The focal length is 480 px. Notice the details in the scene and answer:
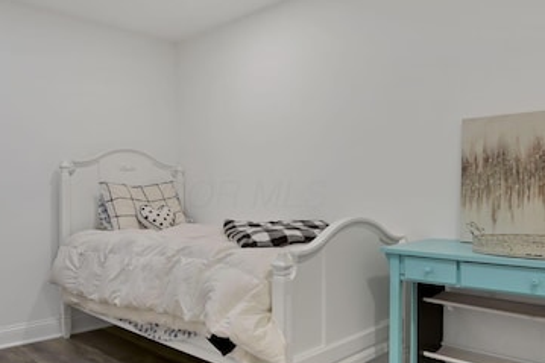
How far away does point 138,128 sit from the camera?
3998 mm

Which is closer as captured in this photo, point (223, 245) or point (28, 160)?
point (223, 245)

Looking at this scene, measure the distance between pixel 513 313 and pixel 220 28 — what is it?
9.52 ft

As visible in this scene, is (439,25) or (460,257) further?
(439,25)

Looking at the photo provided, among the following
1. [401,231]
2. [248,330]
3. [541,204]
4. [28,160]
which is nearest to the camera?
[248,330]

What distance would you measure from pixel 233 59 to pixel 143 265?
6.22 feet

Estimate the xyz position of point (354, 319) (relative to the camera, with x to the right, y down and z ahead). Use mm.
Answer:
(400, 690, 2430)

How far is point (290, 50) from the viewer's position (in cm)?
338

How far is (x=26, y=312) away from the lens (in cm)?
324

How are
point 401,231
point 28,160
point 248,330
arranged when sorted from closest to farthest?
point 248,330
point 401,231
point 28,160

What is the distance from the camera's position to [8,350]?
10.0 ft

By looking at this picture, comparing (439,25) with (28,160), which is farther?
(28,160)

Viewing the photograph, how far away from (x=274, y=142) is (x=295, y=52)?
63cm

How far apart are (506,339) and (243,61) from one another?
98.7 inches

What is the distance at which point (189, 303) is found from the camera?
2.22 meters

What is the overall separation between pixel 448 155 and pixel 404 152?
0.25 m

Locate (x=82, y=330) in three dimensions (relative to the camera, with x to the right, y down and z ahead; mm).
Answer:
(-1454, 1137, 3532)

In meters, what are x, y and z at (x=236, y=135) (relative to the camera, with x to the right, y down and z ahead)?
(-0.29, -0.35, 3.75)

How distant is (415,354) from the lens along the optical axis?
240 centimetres

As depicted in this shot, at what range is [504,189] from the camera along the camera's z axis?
243 centimetres

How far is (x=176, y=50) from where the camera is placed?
4.30m

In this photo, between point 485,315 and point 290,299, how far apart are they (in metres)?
1.11

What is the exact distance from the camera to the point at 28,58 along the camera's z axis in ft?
10.9
